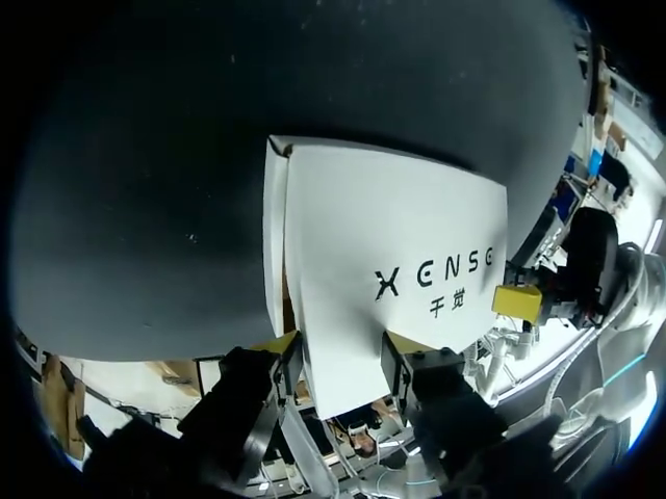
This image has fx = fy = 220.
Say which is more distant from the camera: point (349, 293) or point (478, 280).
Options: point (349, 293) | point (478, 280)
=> point (478, 280)
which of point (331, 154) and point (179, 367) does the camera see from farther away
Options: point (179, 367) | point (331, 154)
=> point (179, 367)
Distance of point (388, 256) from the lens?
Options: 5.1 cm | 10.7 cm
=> 10.7 cm
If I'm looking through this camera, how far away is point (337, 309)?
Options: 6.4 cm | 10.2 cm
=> 10.2 cm
